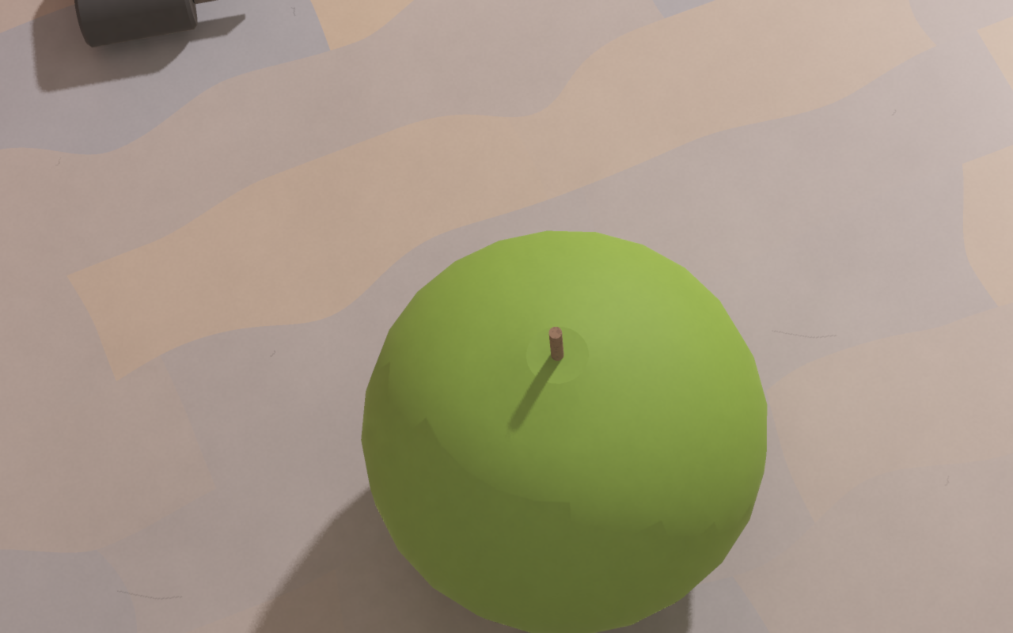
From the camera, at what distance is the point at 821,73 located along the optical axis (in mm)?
534

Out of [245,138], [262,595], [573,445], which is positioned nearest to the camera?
[573,445]

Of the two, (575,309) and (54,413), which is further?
(54,413)

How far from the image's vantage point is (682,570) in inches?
17.01

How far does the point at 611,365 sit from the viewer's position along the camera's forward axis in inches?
16.55

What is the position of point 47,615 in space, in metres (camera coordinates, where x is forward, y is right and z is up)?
(0.486, -0.102, -0.067)

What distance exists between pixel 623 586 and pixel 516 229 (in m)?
0.120

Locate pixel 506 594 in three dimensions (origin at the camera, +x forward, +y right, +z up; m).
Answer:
(0.430, 0.000, -0.055)

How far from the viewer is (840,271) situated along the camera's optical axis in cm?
51.1

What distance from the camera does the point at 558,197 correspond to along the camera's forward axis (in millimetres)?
524

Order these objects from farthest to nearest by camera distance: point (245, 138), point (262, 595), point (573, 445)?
point (245, 138), point (262, 595), point (573, 445)

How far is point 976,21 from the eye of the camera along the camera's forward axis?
0.538 metres

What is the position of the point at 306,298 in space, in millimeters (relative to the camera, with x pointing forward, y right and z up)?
(516, -47, 4)

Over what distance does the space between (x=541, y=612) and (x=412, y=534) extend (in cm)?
3.0

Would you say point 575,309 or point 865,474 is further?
point 865,474

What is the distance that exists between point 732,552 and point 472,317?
9.4cm

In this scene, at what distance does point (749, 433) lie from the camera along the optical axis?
435 mm

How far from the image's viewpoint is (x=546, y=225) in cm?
52.1

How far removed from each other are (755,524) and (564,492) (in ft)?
0.274

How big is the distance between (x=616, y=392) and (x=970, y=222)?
0.444 ft

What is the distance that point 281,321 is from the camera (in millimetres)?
514

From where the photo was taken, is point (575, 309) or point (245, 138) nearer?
point (575, 309)

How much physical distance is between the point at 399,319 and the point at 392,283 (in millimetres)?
67
